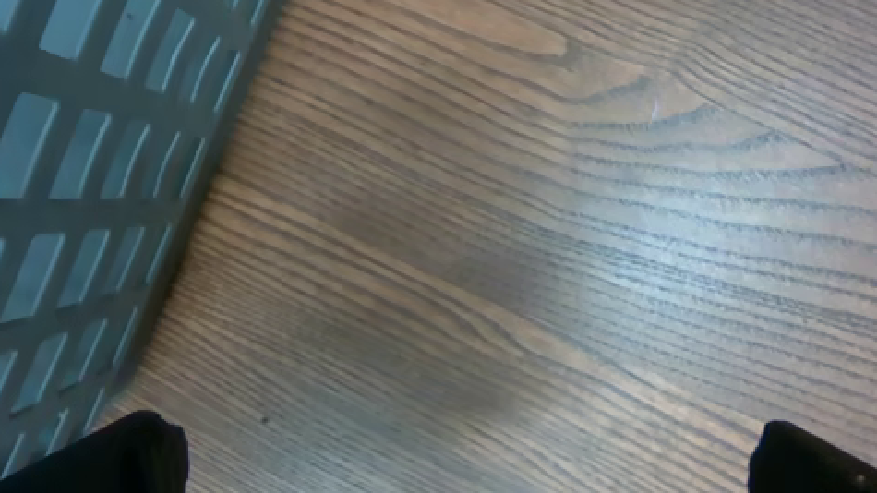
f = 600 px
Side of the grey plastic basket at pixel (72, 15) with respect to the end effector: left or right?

left

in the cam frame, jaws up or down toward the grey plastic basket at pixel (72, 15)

up

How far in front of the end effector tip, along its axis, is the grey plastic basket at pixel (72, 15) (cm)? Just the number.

7.5

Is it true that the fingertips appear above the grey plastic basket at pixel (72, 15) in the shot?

no

